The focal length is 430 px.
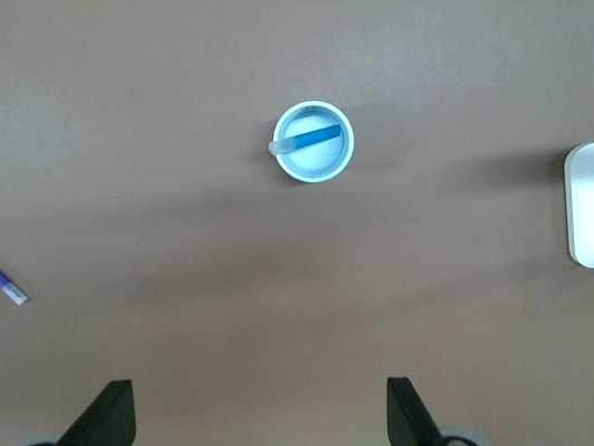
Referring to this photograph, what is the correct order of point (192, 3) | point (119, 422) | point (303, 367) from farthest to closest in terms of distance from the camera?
point (303, 367)
point (192, 3)
point (119, 422)

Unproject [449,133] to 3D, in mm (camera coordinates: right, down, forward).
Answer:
(199, -117, 567)

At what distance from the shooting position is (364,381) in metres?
0.655

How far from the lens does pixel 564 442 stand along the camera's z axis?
66.5 cm

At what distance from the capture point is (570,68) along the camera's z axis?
54.3 centimetres

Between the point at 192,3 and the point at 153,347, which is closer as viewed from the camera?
the point at 192,3

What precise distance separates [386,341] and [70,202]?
503mm

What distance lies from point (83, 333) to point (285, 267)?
13.17 inches

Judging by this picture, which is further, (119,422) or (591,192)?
(591,192)

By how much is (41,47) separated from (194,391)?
1.773ft

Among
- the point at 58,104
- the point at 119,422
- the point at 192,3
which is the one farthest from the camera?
the point at 58,104

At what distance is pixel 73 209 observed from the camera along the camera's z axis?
60.9 cm

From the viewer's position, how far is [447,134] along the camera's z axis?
0.568m

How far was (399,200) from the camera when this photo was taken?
59.0 cm

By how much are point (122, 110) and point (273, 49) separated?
0.715 feet

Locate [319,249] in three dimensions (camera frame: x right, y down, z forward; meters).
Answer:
(0.031, 0.037, 0.610)

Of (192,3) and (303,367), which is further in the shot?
(303,367)

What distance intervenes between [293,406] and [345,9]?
1.887 feet

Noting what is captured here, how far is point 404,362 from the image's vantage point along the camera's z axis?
25.38 inches

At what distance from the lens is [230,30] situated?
0.547m

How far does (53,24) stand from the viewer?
1.811ft

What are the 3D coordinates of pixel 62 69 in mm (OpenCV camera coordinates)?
(-312, -205, 565)

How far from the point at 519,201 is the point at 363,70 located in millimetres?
273
